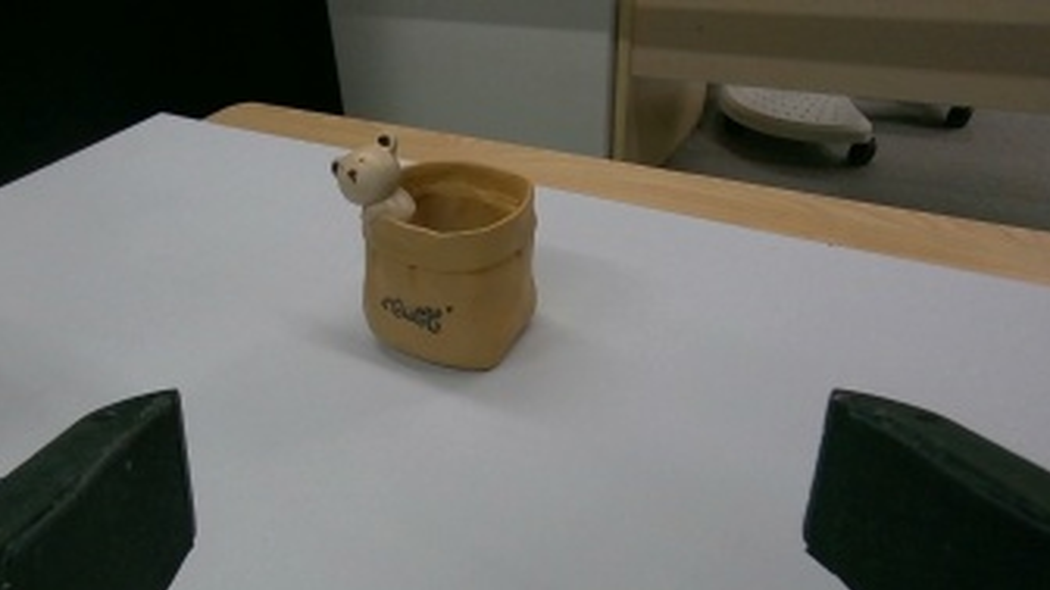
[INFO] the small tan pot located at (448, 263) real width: 0.076 m
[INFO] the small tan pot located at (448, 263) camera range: 0.285 m
